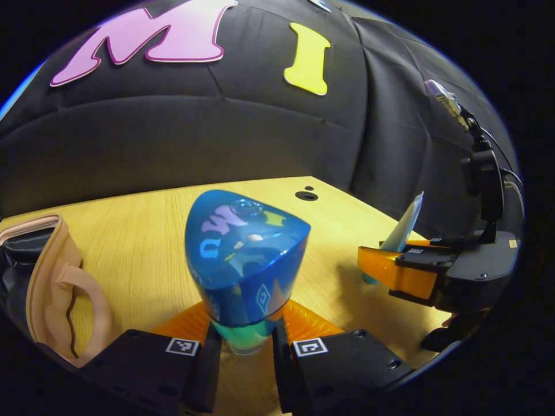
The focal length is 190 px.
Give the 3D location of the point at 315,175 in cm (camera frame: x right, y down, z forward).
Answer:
(12.2, -11.3, 57.3)

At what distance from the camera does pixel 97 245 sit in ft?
0.564

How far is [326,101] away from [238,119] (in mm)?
270

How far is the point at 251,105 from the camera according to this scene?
343 mm

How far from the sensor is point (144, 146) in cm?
27.6

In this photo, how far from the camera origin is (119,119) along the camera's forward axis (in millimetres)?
211

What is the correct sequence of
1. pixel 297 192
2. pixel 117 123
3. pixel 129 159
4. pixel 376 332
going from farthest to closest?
pixel 297 192
pixel 129 159
pixel 117 123
pixel 376 332

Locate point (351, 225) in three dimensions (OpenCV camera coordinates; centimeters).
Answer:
(14.2, 3.7, 33.8)

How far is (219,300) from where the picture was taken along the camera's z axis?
0.053 meters

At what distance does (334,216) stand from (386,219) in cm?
14.5

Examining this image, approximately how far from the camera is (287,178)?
51.8 cm

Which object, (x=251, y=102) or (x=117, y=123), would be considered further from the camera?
(x=251, y=102)

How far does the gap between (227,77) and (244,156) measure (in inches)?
8.42

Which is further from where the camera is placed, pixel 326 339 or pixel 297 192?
pixel 297 192

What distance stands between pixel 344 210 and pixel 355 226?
0.065 meters

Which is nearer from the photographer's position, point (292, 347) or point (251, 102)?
point (292, 347)

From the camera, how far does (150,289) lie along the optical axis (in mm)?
148

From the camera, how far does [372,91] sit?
501mm

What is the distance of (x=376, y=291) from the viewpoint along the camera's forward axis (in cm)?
19.2

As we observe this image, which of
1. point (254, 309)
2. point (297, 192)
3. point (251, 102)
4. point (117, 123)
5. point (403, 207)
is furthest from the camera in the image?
point (403, 207)

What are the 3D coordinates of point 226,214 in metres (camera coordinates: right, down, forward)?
(-0.018, 0.003, 0.066)

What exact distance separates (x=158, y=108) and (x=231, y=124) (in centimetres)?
15.8

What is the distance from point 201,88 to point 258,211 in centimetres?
35.5
